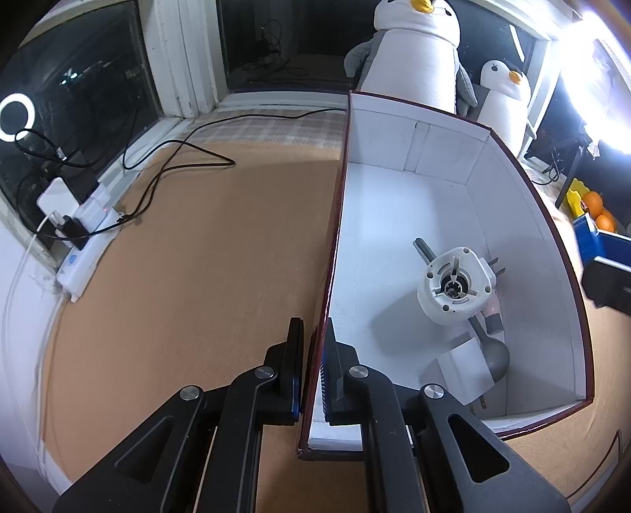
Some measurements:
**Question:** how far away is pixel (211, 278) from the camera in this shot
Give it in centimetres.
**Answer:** 21.0cm.

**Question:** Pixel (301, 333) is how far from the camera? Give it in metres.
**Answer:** Its depth is about 0.102m.

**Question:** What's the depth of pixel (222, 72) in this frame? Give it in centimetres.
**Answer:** 37.8cm.

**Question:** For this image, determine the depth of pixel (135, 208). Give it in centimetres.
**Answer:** Depth: 26.5cm.

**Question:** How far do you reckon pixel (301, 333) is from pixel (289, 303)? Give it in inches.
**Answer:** Best guess: 3.8in.

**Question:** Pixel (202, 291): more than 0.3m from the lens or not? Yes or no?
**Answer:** No

